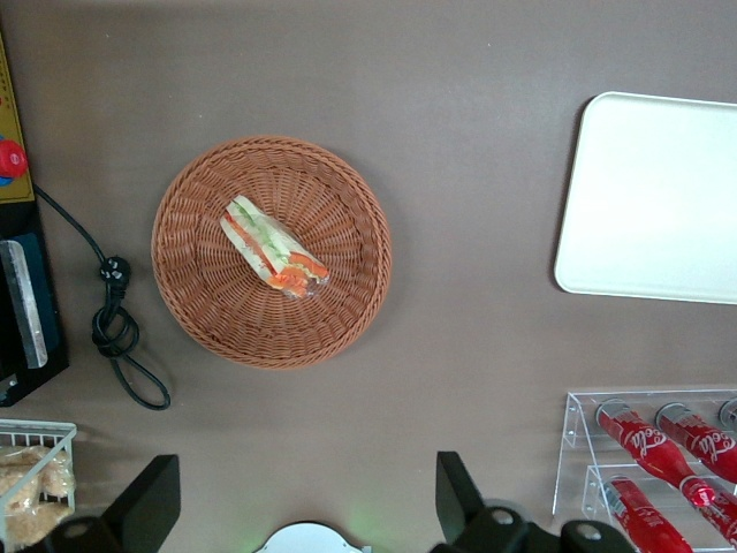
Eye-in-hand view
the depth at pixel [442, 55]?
551 millimetres
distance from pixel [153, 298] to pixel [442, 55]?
496 millimetres
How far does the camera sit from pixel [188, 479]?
684 millimetres
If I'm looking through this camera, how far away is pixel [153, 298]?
612 millimetres
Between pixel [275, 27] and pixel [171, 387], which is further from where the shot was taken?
pixel [171, 387]
